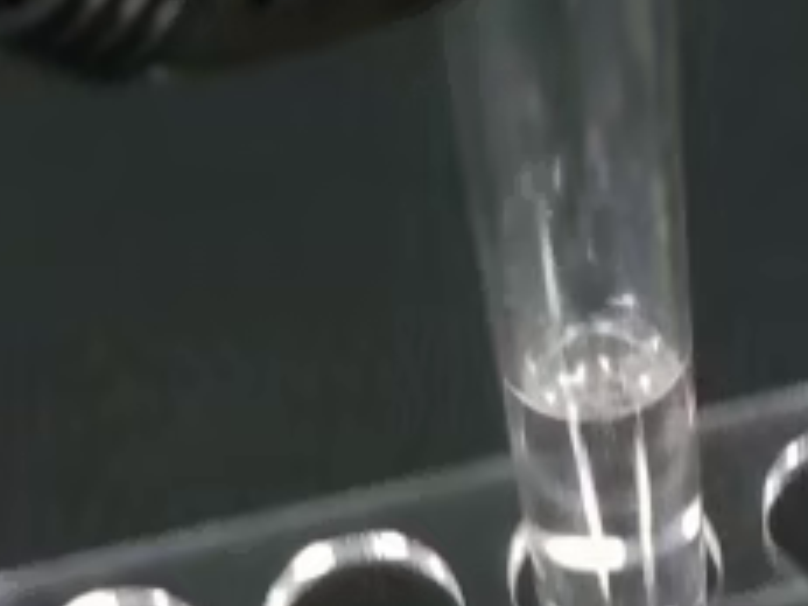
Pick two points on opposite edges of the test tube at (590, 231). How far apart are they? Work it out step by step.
Physical size: about 1.9 cm
Endpoints: (481, 239), (683, 226)
Apparent size = sqrt((683 - 481)^2 + (239 - 226)^2) = 202 px
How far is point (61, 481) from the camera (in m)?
0.31
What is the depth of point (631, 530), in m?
0.24
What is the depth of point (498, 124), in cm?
19.1
